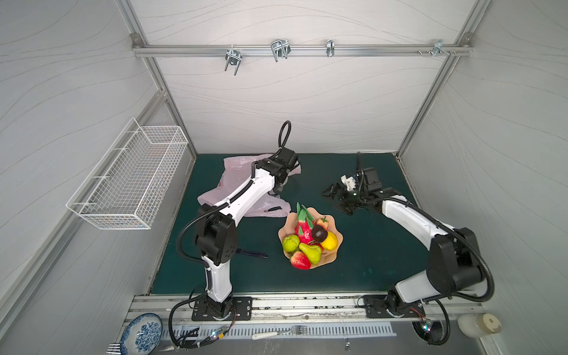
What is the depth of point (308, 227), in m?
0.85
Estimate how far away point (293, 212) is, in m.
0.93
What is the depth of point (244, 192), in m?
0.54
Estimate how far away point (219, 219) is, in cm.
52.3
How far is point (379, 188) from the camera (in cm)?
70.7
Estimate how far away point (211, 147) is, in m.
1.23
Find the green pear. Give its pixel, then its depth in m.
(313, 253), 0.804 m
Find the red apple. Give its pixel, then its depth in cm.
(298, 259), 77.0 cm
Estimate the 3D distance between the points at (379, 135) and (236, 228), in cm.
98.7
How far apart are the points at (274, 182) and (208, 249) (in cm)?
24.0
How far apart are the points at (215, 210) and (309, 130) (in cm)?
79.1
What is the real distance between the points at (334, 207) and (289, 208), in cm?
18.8
